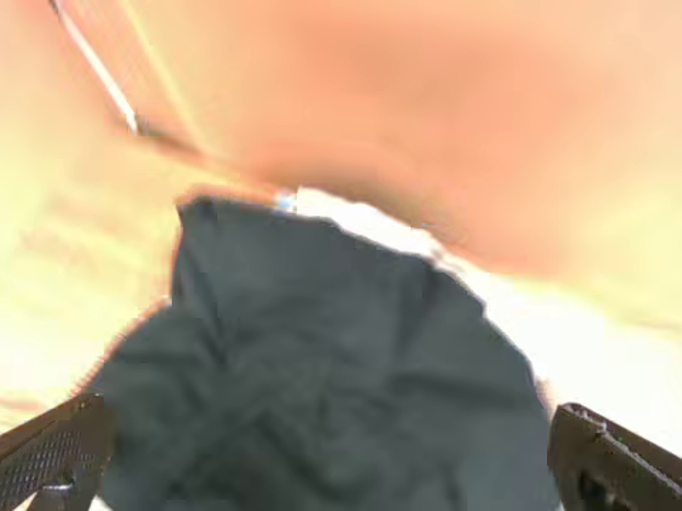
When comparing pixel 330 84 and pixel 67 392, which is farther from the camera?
pixel 67 392

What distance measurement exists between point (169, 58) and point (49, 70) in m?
0.14

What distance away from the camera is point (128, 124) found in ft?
1.61

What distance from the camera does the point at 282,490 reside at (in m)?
0.23

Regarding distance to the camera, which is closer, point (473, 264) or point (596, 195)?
point (596, 195)

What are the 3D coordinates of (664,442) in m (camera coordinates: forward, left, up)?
(0.363, -0.254, -0.147)

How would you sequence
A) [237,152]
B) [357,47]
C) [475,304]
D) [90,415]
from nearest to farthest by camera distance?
[90,415] → [357,47] → [475,304] → [237,152]

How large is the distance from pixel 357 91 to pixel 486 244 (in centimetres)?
17.6

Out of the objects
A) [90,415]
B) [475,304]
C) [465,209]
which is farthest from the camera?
[465,209]

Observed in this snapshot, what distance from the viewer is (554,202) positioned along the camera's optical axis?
0.980ft

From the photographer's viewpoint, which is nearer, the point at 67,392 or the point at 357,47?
the point at 357,47

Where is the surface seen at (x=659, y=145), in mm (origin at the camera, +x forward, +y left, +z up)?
(229, -158, 54)

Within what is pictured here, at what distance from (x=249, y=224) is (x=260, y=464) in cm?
13.5

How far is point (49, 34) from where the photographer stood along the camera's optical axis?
0.37m

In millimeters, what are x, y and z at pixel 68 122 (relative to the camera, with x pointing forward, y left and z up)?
(426, 256, 125)

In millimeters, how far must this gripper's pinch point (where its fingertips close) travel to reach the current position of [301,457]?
168

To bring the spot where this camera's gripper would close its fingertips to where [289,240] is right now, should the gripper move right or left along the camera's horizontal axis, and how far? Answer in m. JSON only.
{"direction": "left", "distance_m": 0.029}

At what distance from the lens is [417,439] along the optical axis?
0.830ft

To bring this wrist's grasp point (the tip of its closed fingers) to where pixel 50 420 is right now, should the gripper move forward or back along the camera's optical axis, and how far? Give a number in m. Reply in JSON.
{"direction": "back", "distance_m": 0.018}

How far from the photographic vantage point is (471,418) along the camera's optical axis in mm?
260

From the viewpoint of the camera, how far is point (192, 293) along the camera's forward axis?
28.1 centimetres

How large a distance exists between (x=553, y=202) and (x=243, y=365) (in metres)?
0.22

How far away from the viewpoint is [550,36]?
0.653 feet

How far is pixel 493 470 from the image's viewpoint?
248mm

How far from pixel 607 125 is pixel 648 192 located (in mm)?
58

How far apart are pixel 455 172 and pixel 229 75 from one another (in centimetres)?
16.6

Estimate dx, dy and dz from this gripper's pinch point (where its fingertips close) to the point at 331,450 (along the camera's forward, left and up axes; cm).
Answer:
(15.2, 0.2, -7.1)
